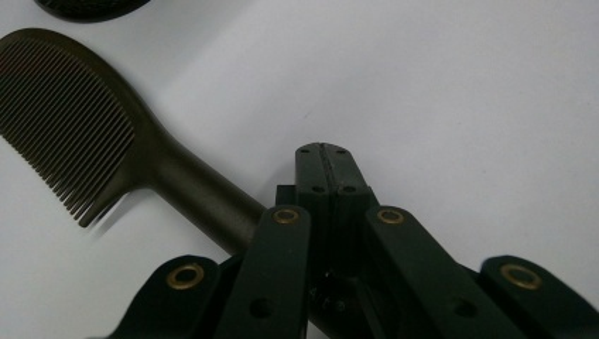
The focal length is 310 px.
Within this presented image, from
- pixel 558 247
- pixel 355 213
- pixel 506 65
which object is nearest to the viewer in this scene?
pixel 355 213

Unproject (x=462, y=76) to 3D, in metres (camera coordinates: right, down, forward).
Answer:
(0.064, -0.036, 0.119)

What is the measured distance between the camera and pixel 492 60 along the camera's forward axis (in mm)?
120

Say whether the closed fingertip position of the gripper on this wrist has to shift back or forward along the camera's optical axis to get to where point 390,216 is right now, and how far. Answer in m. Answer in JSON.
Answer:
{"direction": "back", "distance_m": 0.040}

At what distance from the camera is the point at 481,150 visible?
0.360 feet

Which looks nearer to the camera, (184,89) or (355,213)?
(355,213)

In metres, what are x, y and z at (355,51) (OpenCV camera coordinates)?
(0.023, -0.049, 0.127)

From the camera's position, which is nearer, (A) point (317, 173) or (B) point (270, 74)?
(A) point (317, 173)

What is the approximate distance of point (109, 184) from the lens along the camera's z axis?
0.113 meters

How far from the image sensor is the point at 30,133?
0.409ft

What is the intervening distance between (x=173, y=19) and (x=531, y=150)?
0.517 ft

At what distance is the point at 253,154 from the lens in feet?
0.382

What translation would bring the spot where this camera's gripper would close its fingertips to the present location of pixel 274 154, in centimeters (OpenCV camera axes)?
(-1.9, -0.8, 0.4)

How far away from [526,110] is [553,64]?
0.078ft

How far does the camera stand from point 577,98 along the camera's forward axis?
0.370 feet

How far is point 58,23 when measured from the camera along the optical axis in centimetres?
14.5

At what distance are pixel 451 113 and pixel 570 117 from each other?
1.63 inches

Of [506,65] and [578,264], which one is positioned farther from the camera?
[506,65]

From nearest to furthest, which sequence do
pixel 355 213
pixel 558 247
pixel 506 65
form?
pixel 355 213 < pixel 558 247 < pixel 506 65

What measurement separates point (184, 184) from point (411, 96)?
9.0 centimetres

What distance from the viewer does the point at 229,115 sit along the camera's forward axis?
0.123 meters

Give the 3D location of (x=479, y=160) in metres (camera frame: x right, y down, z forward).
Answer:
(0.064, -0.003, 0.109)

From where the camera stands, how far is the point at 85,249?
111 millimetres

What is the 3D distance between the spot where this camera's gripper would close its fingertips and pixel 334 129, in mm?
18

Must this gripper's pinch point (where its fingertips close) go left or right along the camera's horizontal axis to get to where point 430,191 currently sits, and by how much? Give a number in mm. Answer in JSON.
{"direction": "right", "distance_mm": 36}

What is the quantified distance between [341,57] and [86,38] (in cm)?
11.8

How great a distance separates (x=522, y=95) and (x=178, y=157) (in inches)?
5.08
